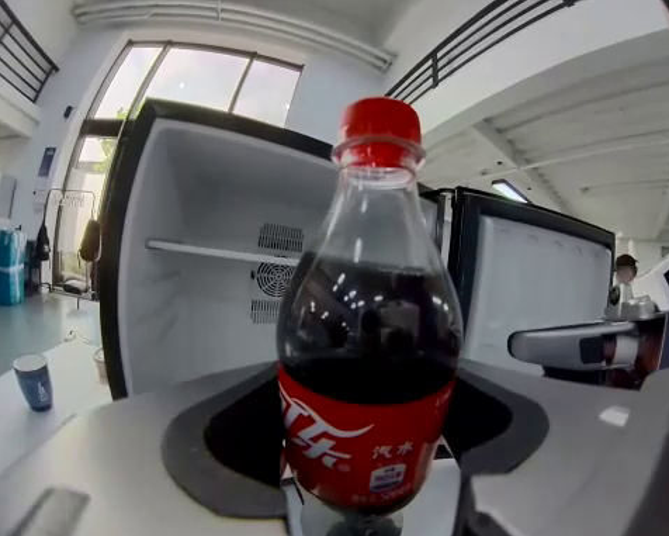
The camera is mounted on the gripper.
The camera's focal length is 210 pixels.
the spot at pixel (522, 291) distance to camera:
26.0 centimetres
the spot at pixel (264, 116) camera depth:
298.4 centimetres
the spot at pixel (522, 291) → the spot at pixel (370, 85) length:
439.2 centimetres
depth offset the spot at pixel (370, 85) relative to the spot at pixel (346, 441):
297.9 centimetres
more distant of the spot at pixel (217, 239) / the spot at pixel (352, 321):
the spot at pixel (217, 239)
